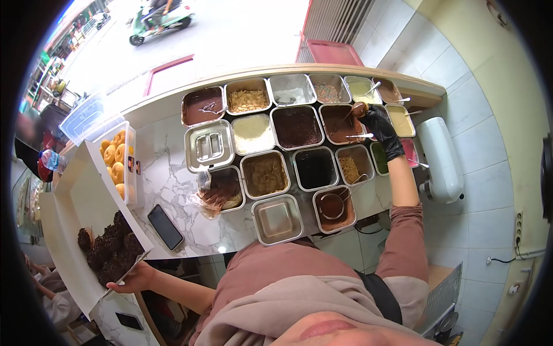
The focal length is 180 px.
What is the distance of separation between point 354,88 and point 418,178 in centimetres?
68.6

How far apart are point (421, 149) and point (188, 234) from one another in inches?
44.76

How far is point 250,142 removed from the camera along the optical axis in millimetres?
488

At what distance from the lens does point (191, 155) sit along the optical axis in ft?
1.390

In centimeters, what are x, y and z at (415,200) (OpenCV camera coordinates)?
(30.9, 5.3, 33.0)

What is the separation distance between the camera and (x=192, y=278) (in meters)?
0.937

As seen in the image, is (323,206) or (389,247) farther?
(323,206)

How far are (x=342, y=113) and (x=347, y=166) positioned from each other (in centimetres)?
17.3

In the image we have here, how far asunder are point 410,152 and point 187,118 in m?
0.804

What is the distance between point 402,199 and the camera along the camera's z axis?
35.9 cm

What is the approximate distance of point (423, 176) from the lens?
814mm

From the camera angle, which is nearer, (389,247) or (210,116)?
(389,247)

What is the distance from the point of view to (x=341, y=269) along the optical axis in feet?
0.782

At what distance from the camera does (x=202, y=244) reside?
0.477m

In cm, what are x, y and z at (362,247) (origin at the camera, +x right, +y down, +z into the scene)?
(68.7, 60.4, 134.9)

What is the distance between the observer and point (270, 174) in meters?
0.517

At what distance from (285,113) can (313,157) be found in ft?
0.522

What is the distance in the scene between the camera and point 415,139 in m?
0.794

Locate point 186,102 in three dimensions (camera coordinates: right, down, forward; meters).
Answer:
(-0.305, -0.238, 0.463)

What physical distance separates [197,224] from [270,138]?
33.9cm
